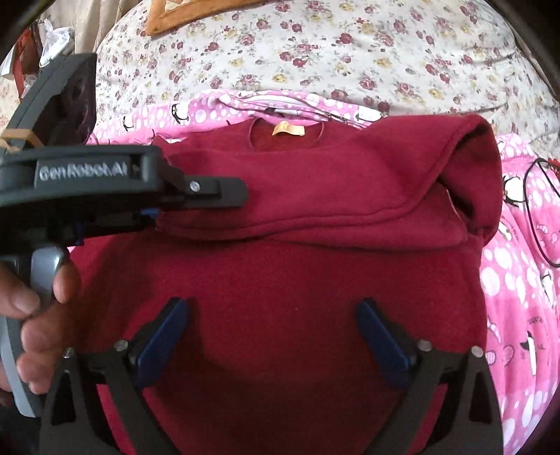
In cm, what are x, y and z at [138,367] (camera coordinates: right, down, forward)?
(-4.9, 4.7, 5.7)

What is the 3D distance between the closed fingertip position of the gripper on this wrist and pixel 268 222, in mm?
47

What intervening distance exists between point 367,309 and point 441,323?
0.167 ft

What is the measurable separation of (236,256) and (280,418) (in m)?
0.097

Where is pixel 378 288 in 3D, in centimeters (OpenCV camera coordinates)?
(6.1, 2.8, 10.8)

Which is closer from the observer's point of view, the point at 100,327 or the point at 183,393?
the point at 183,393

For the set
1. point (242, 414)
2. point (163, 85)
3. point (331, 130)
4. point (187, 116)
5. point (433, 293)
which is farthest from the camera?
point (163, 85)

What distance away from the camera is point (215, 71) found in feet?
0.988

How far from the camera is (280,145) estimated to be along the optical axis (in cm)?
25.0

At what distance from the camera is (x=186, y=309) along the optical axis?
10.6cm

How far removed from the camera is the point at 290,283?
11.8 centimetres

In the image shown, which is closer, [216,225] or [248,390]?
[248,390]

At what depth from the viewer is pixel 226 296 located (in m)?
0.116

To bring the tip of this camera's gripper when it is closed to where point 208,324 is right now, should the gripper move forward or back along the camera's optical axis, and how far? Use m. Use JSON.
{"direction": "back", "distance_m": 0.024}

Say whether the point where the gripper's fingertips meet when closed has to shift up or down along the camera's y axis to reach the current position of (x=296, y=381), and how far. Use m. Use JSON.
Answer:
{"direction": "down", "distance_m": 0.030}

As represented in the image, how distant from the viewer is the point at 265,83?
0.277 m

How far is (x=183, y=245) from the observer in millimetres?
142

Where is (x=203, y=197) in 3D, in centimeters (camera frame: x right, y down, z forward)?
(-3.4, -2.1, 10.4)

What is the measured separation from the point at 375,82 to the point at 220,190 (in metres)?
0.305

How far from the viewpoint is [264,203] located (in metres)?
0.133

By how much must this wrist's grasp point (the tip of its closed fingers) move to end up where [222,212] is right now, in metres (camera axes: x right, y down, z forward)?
(-0.031, -0.053, 0.001)

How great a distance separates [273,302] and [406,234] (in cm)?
9.3

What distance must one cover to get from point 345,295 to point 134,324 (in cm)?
12.7

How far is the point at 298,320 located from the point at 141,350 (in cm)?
7.5

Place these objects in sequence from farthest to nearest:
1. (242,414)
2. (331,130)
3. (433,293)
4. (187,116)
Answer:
(187,116) > (331,130) > (433,293) > (242,414)

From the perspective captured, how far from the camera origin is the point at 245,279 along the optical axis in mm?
122

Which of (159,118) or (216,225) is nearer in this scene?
(216,225)
